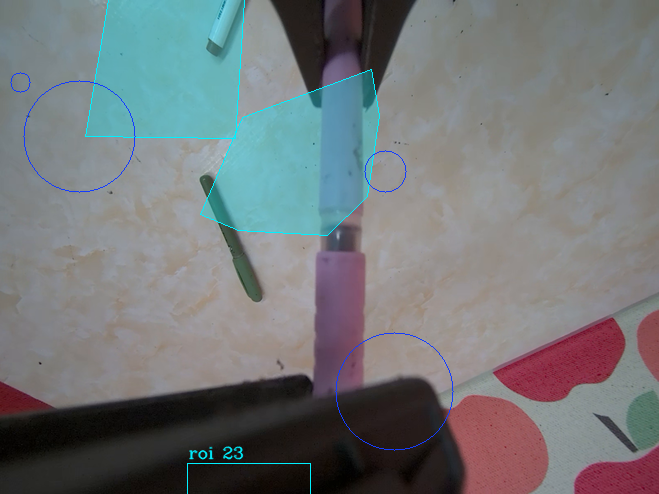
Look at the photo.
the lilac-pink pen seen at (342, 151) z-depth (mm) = 70
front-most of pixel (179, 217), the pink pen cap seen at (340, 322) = pink pen cap seen at (340, 322)
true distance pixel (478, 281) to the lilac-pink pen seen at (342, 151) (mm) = 325
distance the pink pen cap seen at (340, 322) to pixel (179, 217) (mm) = 275
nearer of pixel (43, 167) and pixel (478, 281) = pixel (43, 167)
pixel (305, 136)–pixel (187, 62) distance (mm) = 103
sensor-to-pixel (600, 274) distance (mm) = 328
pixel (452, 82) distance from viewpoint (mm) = 234
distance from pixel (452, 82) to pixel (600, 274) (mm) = 301
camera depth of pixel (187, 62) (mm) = 228
